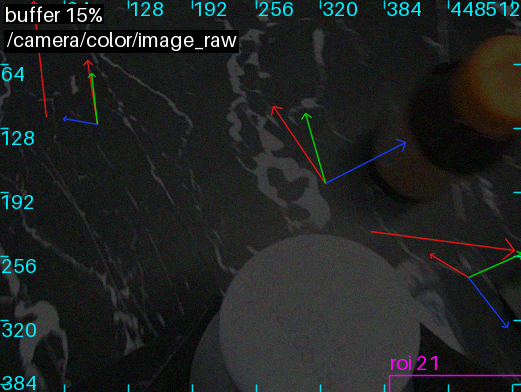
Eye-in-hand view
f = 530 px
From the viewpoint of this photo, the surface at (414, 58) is 27.0 cm away.
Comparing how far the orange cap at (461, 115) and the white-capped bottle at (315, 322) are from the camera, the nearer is the white-capped bottle.
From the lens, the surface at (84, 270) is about 23.8 cm away.
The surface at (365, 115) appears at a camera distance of 26.2 cm.
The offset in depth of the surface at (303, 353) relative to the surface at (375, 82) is -19.2 cm.
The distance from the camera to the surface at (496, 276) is 25.0 cm.
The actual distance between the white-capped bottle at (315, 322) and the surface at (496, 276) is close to 20.6 cm.
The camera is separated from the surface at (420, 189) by 23.1 cm.
